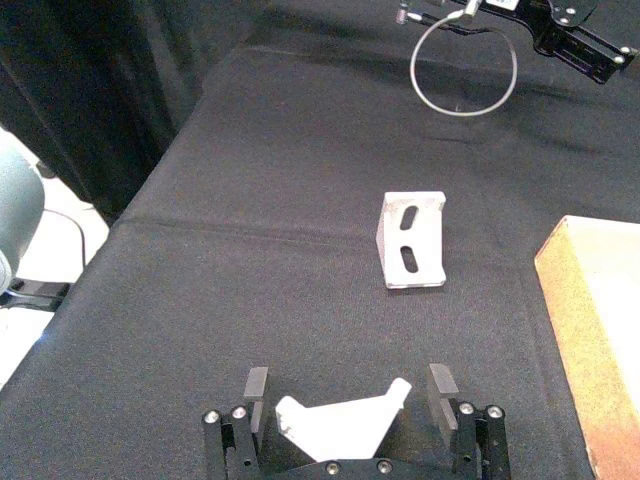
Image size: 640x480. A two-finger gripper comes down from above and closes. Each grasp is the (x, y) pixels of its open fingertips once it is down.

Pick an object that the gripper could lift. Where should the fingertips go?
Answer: [[362, 245], [452, 241]]

